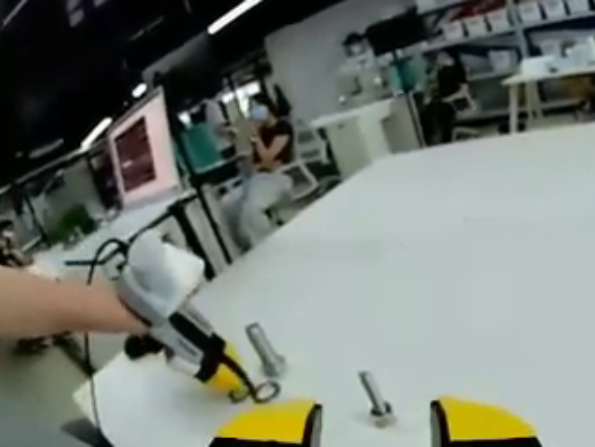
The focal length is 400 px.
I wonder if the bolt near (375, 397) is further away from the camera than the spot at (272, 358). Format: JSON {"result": false}
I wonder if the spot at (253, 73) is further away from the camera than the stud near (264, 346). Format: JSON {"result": true}
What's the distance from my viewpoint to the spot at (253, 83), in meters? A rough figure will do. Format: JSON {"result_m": 6.26}
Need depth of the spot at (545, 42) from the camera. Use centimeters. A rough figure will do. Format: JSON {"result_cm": 410}
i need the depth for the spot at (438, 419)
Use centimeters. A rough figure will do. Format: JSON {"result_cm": 9}
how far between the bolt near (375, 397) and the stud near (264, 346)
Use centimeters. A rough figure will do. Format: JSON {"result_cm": 16}
